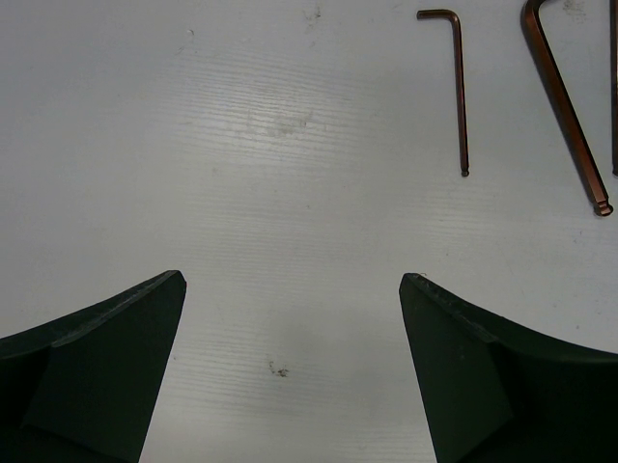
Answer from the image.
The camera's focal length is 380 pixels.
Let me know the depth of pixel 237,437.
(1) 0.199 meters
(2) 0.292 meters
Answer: (2) 0.292 meters
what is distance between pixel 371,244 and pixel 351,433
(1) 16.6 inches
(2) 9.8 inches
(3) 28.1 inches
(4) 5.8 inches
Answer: (4) 5.8 inches
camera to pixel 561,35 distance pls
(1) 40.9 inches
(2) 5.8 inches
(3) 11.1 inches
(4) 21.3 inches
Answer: (3) 11.1 inches
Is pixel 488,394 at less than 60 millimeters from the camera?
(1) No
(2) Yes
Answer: (1) No
